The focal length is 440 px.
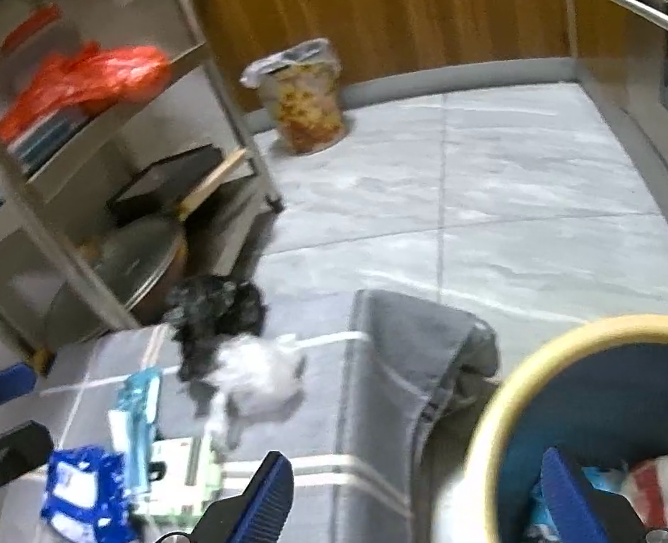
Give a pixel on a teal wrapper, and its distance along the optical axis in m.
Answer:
(135, 415), 0.358 m

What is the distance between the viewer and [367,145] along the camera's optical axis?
1.21 meters

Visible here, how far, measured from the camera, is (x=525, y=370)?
0.26 meters

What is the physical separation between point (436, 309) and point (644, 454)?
27.3cm

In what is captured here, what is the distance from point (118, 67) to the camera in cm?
57.1

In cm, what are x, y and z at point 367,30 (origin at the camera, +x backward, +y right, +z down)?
(-124.2, 6.8, -78.0)

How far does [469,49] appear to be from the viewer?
1.22 metres

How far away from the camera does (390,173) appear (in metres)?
1.05

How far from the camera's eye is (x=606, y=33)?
0.78m

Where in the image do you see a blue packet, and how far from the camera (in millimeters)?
(84, 503), 308 millimeters

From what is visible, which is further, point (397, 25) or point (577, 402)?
point (397, 25)

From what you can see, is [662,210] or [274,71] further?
[274,71]

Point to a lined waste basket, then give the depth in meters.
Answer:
[301,94], 1.156 meters

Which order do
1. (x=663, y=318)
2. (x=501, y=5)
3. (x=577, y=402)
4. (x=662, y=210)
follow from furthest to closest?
(x=501, y=5)
(x=662, y=210)
(x=577, y=402)
(x=663, y=318)

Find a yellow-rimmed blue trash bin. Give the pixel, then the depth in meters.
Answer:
[652,486], 0.305 meters

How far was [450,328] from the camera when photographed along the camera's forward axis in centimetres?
43.9

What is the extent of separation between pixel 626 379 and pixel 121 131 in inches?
47.53

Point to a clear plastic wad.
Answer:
(255, 373)

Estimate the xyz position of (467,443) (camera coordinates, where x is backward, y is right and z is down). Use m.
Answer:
(-0.503, 0.166, 0.217)

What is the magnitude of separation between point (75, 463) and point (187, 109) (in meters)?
1.24

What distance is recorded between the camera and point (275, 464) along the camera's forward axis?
0.10m

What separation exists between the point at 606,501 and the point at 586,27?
1293 millimetres

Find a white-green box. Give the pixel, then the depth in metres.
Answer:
(179, 480), 0.319 metres
